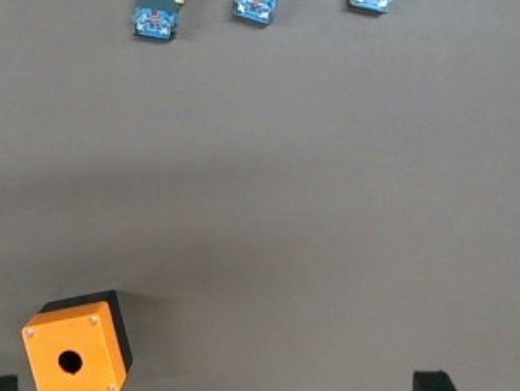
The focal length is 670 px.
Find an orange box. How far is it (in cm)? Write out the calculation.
Pixel: (74, 341)
Opposite edges: (30, 362), (127, 338)
Apparent size = sqrt((127 - 30)**2 + (362 - 338)**2) = 100 px
True size ~ 8.8 cm
Distance = focal length * true size / apparent size = 670 * 8.8 / 100 = 59.0 cm
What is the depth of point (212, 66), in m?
0.61
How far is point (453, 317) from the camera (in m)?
0.64
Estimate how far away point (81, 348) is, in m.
0.59
